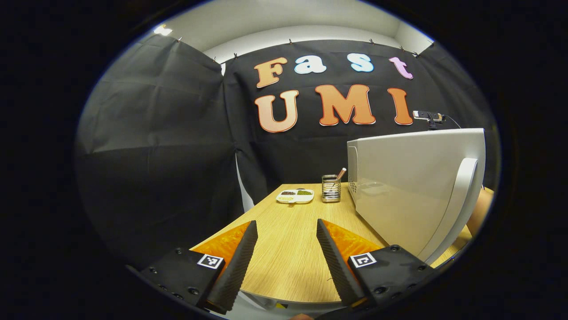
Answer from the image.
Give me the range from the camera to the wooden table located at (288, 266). About 20.8 cm from the camera.
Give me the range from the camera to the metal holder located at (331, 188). About 56.6 cm from the camera.
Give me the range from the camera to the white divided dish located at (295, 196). About 63.7 cm from the camera.
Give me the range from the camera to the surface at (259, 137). About 96.7 cm from the camera.
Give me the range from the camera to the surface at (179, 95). About 57.0 cm from the camera.
